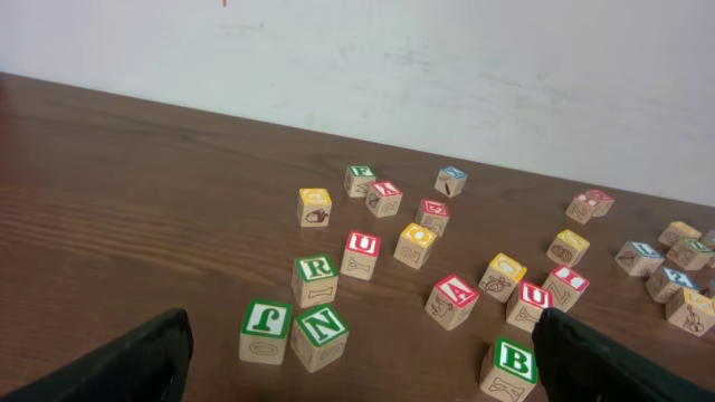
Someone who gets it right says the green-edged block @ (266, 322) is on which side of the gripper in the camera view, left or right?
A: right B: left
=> B
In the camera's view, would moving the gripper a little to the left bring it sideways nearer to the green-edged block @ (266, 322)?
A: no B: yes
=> B
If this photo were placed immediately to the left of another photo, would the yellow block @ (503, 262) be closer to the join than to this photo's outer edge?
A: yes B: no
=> A
